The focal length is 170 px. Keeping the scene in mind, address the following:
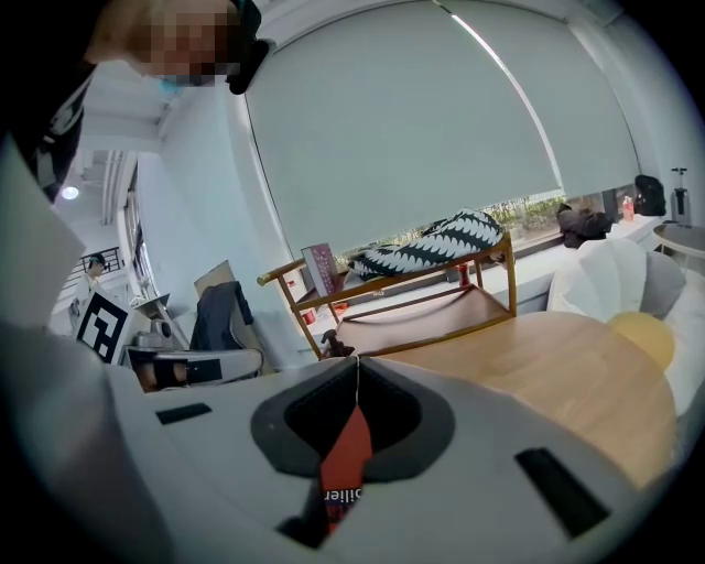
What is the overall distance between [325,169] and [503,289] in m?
1.102

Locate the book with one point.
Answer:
(346, 454)

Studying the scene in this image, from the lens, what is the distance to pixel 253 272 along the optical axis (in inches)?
35.76

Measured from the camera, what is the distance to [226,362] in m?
0.117

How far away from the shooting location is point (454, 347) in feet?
1.249

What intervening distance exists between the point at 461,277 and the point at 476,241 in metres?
0.486

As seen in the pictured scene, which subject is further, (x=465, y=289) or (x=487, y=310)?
(x=465, y=289)

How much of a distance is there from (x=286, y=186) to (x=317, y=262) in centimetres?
75.5

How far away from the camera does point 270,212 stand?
0.965 m

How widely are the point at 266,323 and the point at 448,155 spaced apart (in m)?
1.448

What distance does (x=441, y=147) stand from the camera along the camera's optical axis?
67.0 cm

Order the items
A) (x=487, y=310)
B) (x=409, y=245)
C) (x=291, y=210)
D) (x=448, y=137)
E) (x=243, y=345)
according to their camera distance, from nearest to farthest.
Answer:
(x=409, y=245) → (x=487, y=310) → (x=243, y=345) → (x=448, y=137) → (x=291, y=210)

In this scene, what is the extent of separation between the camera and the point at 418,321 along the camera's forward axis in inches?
23.79

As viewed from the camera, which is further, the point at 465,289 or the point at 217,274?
the point at 217,274

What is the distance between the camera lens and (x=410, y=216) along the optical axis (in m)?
0.815

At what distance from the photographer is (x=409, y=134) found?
0.689m

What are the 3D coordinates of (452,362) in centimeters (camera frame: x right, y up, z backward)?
(22.4, -20.8, -33.8)

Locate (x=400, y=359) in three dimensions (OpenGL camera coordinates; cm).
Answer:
(11.7, -23.1, -42.1)
